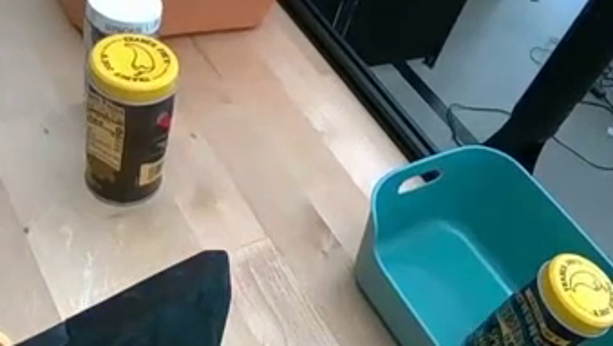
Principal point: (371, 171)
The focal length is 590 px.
Identify the yellow-lidded spice jar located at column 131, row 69 and give its position relative to the camera as x, y, z in centimeters, using the axes x right, y down, z forward. -> -13.8, -5.8, 33.0
